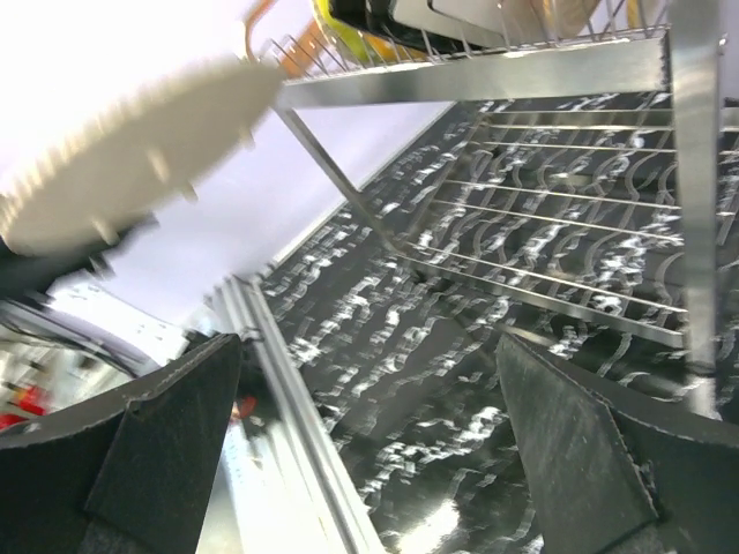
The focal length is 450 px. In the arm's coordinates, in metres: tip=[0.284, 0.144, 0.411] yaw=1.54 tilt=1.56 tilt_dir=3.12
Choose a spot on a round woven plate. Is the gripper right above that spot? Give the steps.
Round woven plate: at (140, 156)
Going straight down, the gripper lands at: (582, 536)
Error right in the picture ≈ -0.096 m
Error up in the picture ≈ 0.105 m
Picture right, in the arm's axes = (cos(yaw), sin(yaw)) = (cos(1.54), sin(1.54)) = (0.031, 1.000)
Picture up, in the arm's axes = (-sin(yaw), cos(yaw)) = (-1.000, 0.031)
Move = error right × picture right + error up × picture up = -0.096 × (0.031, 1.000) + 0.105 × (-1.000, 0.031) = (-0.108, -0.093) m
New position = tip + move = (0.284, 0.144) + (-0.108, -0.093) = (0.176, 0.051) m
Distance to move = √((-0.108)² + (-0.093)²) = 0.143 m
Lined up (within 0.02 m)? 0.143 ≥ 0.02, so no
